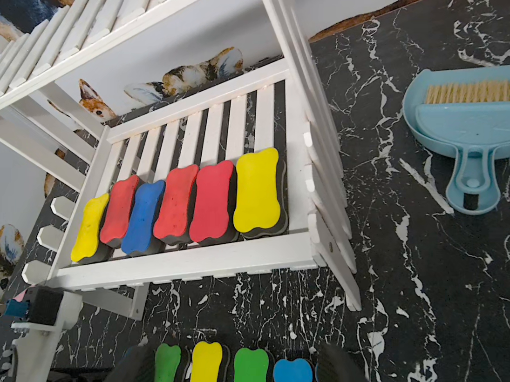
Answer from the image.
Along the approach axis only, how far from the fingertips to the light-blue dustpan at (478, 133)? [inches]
10 in

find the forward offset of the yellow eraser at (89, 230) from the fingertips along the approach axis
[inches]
8 in

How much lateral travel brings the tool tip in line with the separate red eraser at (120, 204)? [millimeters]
121 mm to the left

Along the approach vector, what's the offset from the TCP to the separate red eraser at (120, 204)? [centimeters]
22 cm

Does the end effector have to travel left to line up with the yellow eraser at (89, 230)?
Yes

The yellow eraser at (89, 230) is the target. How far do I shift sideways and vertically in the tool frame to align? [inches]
6 in to the left, 4 in down

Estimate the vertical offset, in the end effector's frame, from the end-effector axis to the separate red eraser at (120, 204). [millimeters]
76 mm down

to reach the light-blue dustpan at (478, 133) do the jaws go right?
Yes

